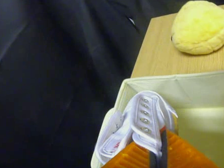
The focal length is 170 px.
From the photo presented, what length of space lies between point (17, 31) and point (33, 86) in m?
0.28

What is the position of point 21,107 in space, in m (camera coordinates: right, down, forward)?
(-0.399, 0.127, 0.642)

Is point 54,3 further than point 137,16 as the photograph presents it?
No

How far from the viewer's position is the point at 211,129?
0.27 meters

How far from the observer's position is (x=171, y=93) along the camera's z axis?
280 mm

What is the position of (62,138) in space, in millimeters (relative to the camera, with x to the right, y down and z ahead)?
(-251, 299, 750)

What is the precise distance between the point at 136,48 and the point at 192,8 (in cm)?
65.0

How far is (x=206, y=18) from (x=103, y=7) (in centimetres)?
60.8

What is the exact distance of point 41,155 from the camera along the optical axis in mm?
666

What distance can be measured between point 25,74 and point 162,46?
0.57 metres

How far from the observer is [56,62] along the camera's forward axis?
75.2cm

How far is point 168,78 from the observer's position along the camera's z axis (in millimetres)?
243

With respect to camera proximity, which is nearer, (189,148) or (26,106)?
(189,148)

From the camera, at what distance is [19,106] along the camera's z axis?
0.64 meters

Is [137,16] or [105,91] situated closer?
[137,16]

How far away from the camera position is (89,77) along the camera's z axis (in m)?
0.90

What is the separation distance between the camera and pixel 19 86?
0.64 meters
